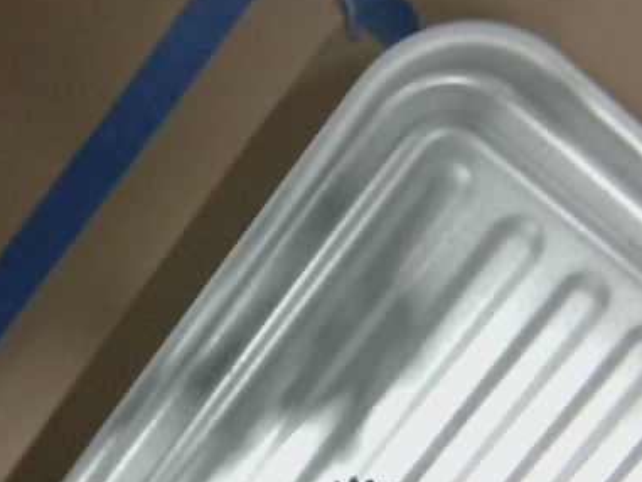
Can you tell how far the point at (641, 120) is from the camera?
17.3 cm

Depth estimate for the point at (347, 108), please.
15.0 cm

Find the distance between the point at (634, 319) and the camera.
17.7 cm

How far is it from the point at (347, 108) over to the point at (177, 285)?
5.1 cm

